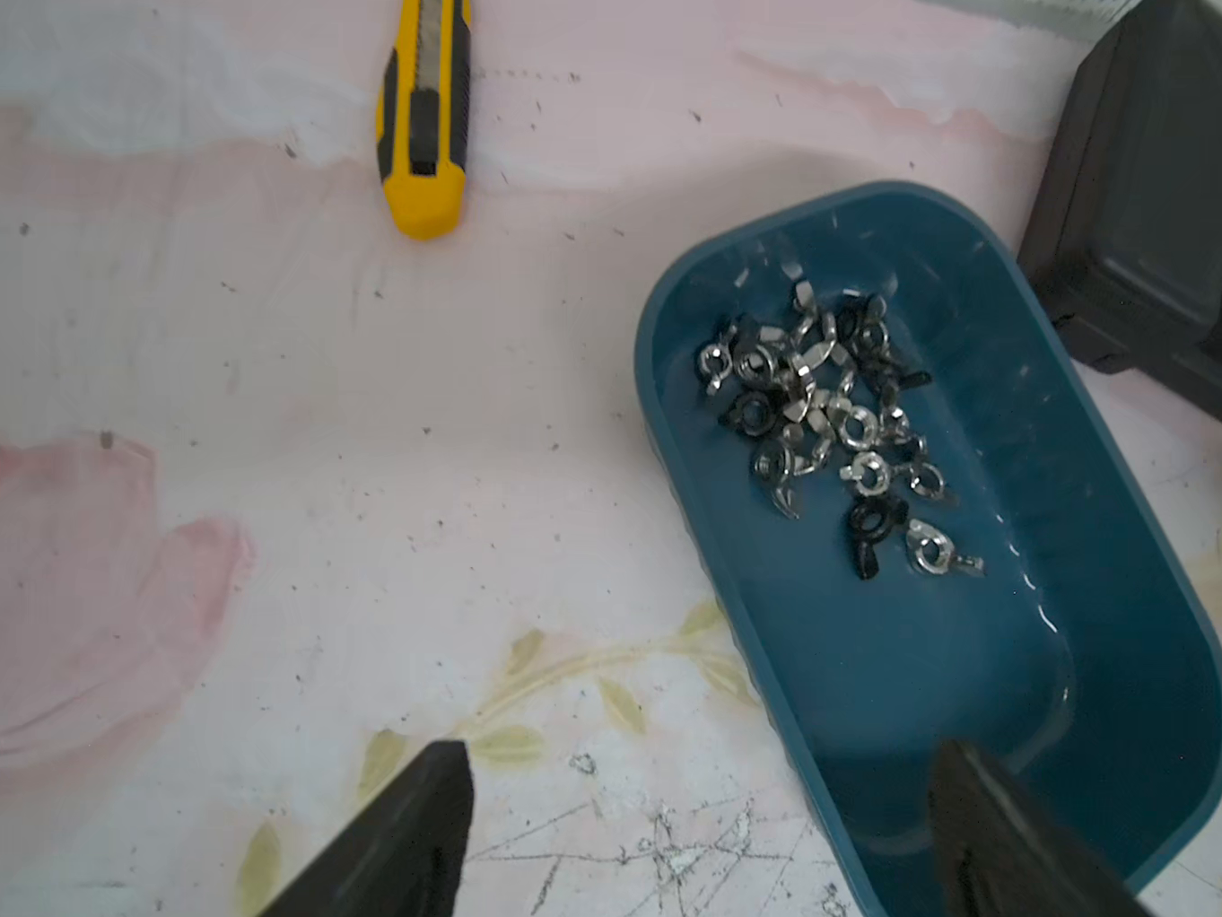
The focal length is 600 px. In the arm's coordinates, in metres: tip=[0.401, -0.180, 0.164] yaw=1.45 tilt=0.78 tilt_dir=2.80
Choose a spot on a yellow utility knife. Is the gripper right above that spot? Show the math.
Yellow utility knife: pixel (423, 92)
Spot straight below the gripper: (621, 687)
Offset right in the image ≈ -0.095 m
Offset up in the image ≈ 0.225 m
Image right, in the arm's axes = (cos(yaw), sin(yaw)) = (cos(1.45), sin(1.45)) = (0.121, 0.993)
Image up, in the arm's axes = (-sin(yaw), cos(yaw)) = (-0.993, 0.121)
Move = offset right × image right + offset up × image up = -0.095 × (0.121, 0.993) + 0.225 × (-0.993, 0.121) = (-0.235, -0.067) m
Target = tip + move = (0.401, -0.180) + (-0.235, -0.067) = (0.166, -0.247) m
Distance to move = √((-0.235)² + (-0.067)²) = 0.244 m
Lined up (within 0.02 m)? 0.244 ≥ 0.02, so no
